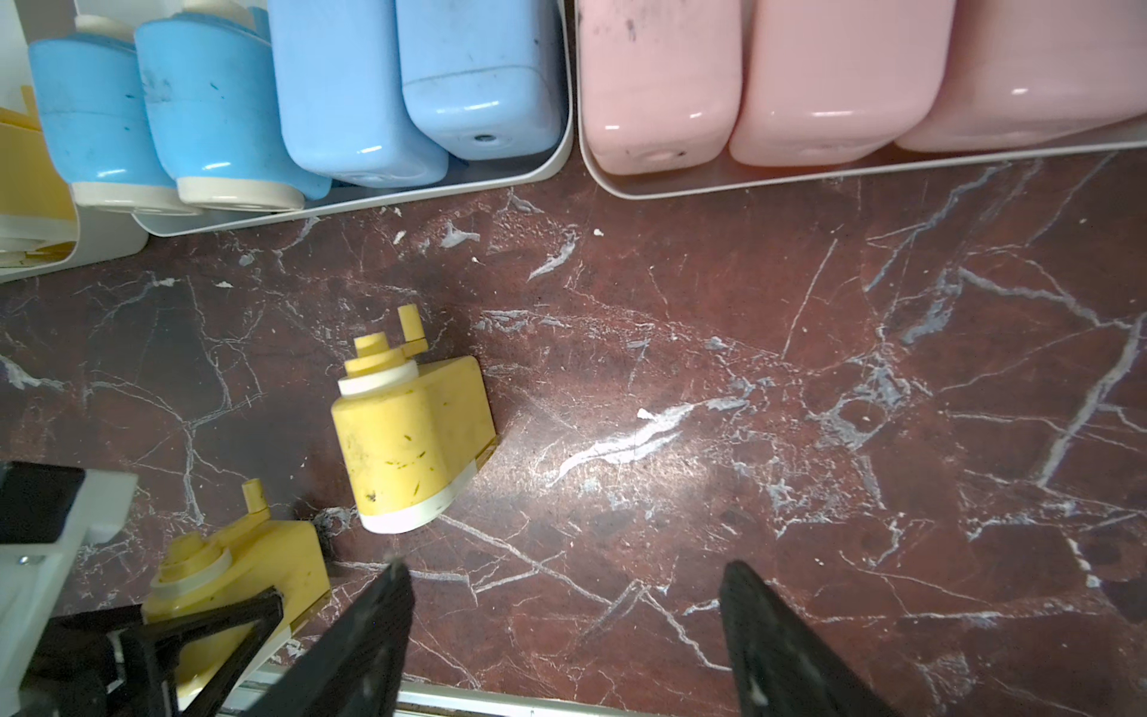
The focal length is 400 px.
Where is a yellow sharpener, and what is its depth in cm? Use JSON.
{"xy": [412, 414], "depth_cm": 18.3}
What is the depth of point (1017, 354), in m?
0.193
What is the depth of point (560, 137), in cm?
18.5
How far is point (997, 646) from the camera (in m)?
0.219
